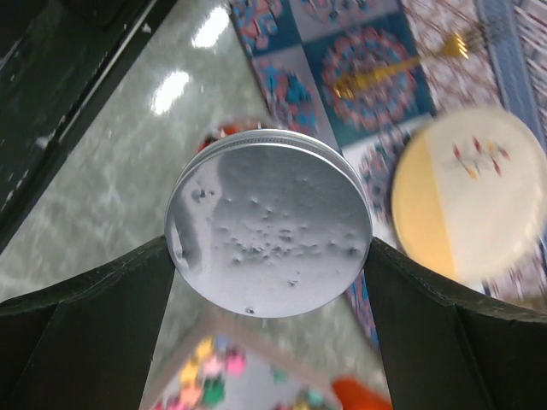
distance camera the round metal lid at <268, 228>
Measure in millimetres.
Answer: 132 millimeters
For my lab report, what is the width of the round metal lid at <268, 228> (millimetres)?
Answer: 80 millimeters
